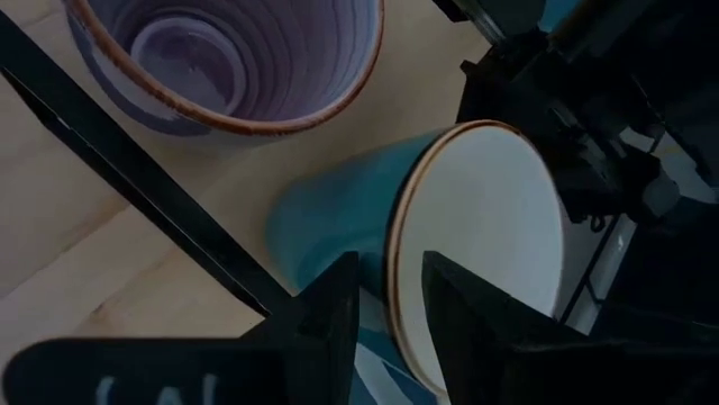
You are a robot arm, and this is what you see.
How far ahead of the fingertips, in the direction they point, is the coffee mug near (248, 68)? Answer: 9.2 cm.
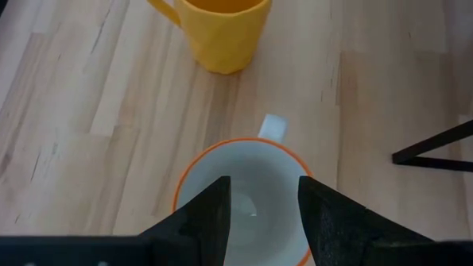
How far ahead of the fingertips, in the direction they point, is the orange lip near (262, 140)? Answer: 5.2 cm.
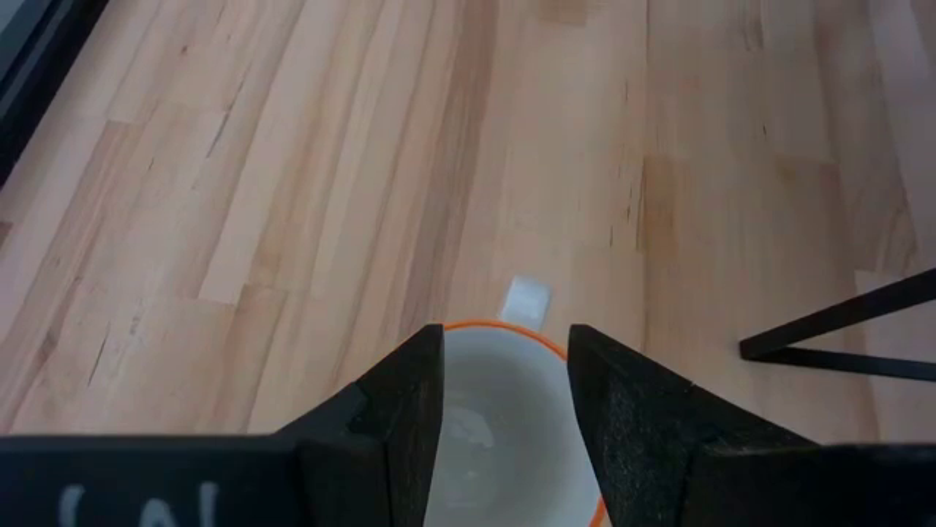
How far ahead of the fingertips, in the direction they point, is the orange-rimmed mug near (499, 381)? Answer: 4.9 cm.
